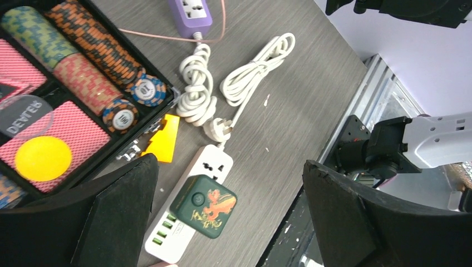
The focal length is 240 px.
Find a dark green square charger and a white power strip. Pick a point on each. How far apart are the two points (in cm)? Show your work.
Dark green square charger: at (203, 207), depth ≈ 26.4 cm
White power strip: at (209, 161), depth ≈ 33.9 cm
Difference across the image ≈ 4.2 cm
Depth difference = 33.9 - 26.4 = 7.5 cm
Total distance = √(difference across the image² + depth difference²) = √(4.2² + 7.5²) = 8.6 cm
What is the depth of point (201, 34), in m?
0.385
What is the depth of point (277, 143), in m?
0.432
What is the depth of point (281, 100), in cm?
45.3
